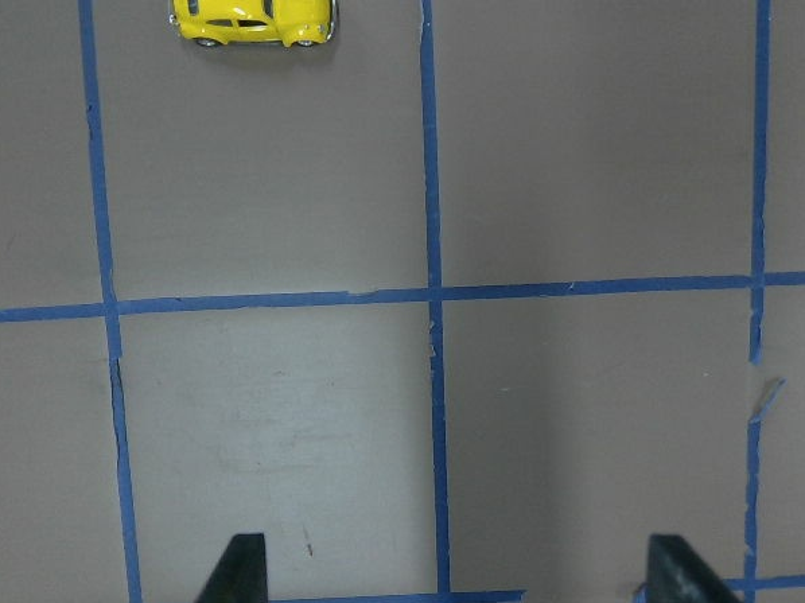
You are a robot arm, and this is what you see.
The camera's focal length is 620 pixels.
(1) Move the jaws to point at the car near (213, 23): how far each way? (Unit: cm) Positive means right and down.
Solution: -14.2, -23.3
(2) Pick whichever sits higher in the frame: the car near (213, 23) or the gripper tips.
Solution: the car near (213, 23)
